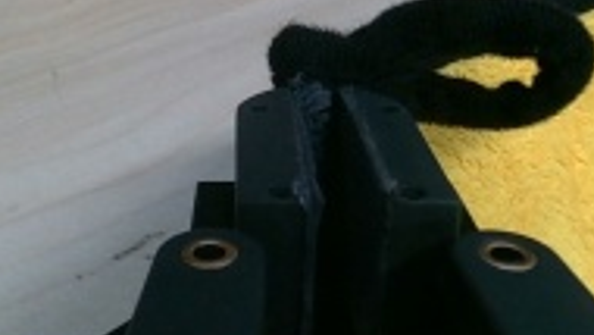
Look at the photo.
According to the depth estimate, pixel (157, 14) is 7.6 in from the camera.
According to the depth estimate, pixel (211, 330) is 2.5 in from the camera.
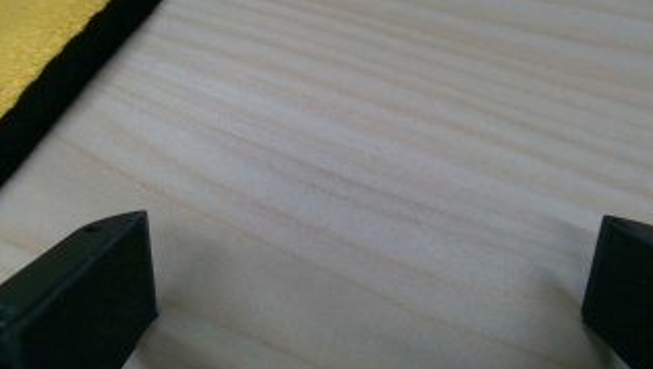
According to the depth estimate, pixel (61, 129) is 4.7 in from the camera.
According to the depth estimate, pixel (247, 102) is 4.9 in from the camera.
